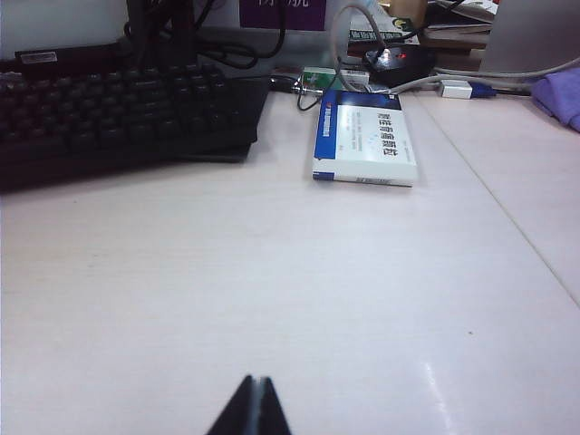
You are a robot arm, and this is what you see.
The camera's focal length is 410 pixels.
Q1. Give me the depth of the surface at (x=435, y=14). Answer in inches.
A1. 24.1

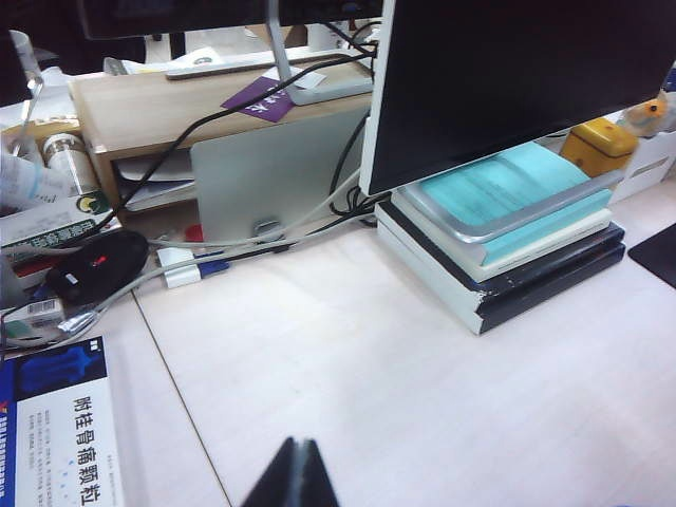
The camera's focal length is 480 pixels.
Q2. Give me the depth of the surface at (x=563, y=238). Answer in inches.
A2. 24.5

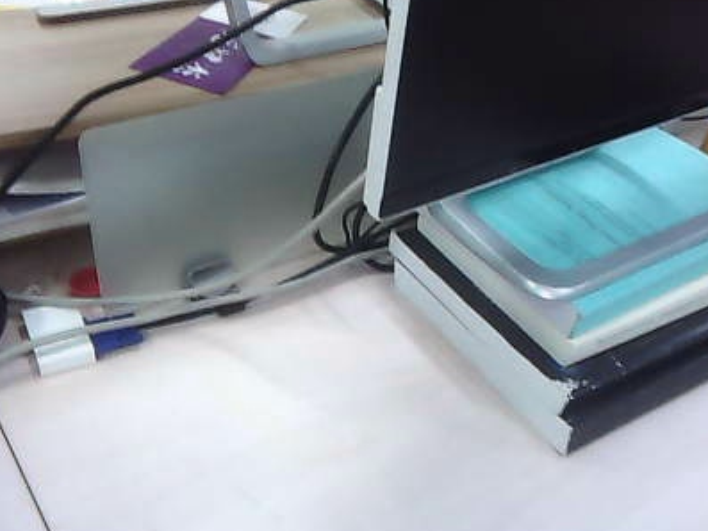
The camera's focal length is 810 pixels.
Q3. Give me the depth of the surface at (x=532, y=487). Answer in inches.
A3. 21.3

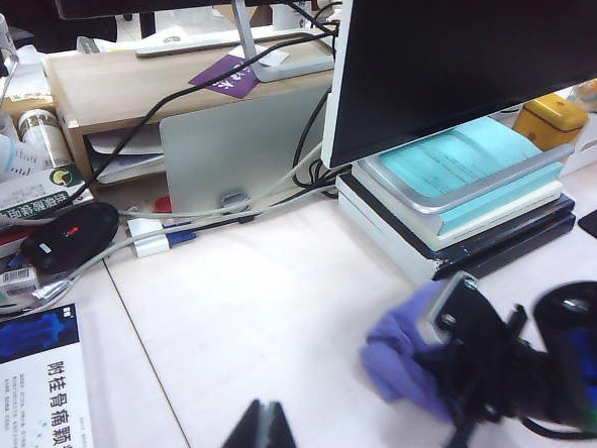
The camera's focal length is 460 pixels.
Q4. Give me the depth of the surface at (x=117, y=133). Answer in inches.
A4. 22.9

